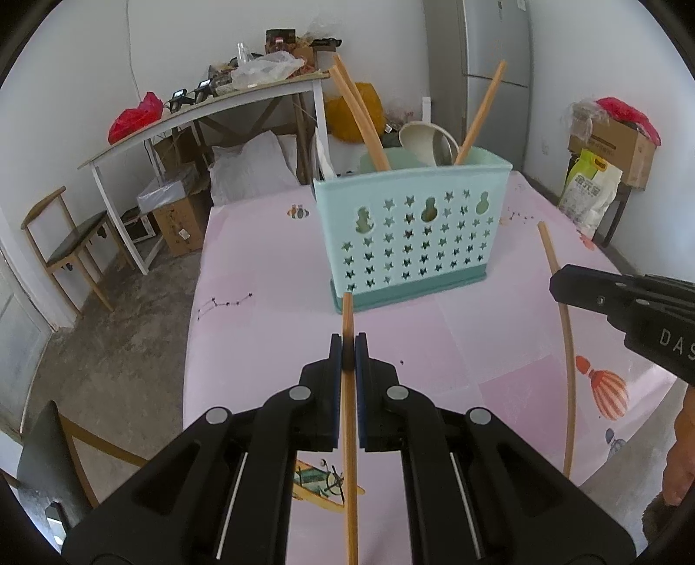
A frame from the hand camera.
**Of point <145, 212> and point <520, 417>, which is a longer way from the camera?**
point <145, 212>

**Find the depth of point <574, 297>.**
roughly 107 millimeters

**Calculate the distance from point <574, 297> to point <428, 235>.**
roughly 147 millimeters

